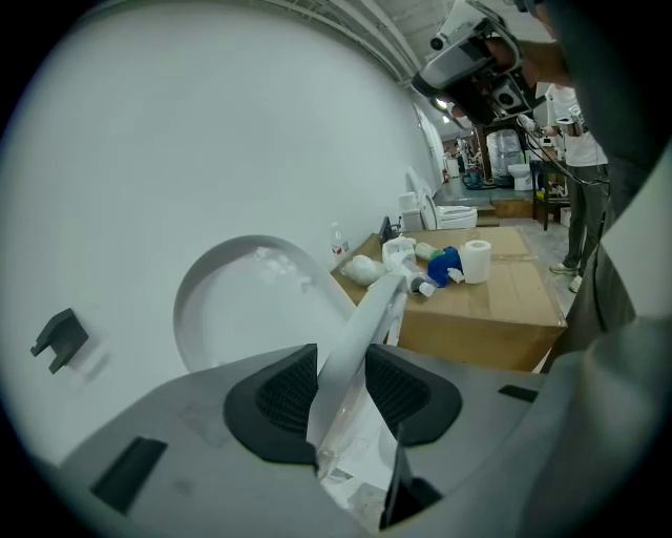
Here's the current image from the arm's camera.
**Which sits closer to the camera, the spot at (474, 342) or the spot at (236, 328), in this frame?**
The spot at (236, 328).

**Is the spot at (238, 200) in front of the spot at (225, 342), as seen from the camera?**
No.

**Check: the spot at (273, 261) nearer than 80 cm to camera?**
Yes.

**The spot at (238, 200) is how far from the spot at (273, 261)? (Unit: cm) No need to be exact.**
29 cm.

